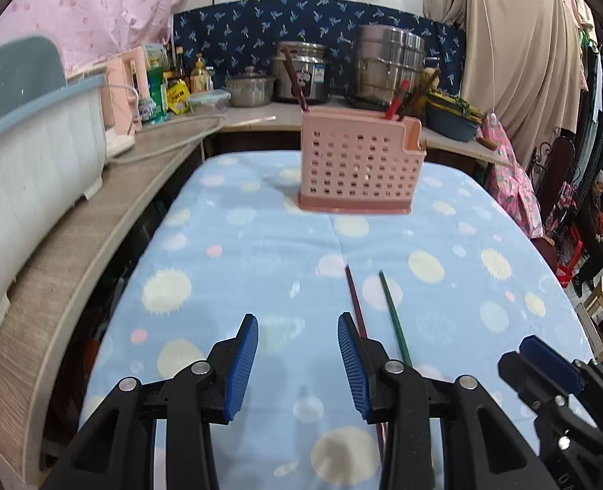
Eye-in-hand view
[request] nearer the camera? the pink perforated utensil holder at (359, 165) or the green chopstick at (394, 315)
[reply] green chopstick
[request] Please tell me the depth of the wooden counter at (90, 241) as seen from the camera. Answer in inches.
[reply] 8.5
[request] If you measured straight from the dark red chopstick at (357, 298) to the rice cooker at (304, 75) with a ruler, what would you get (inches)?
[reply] 34.0
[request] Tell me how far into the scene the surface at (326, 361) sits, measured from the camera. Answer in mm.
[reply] 207
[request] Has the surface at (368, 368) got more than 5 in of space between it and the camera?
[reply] No.
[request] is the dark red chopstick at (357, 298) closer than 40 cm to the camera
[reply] Yes.
